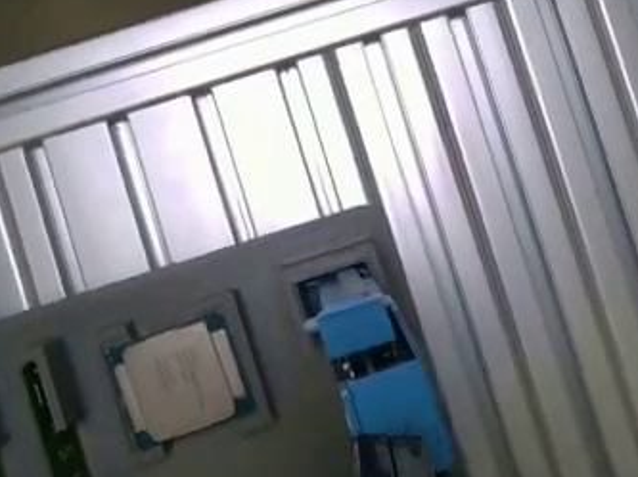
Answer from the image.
> Suppose the frame gets spun around a half turn. Would the small square silver chip at x=182, y=384 then be to the right or left of the disk?
right
> After spinning the image a half circle, would the small square silver chip at x=182, y=384 lie left or right of centre?
right
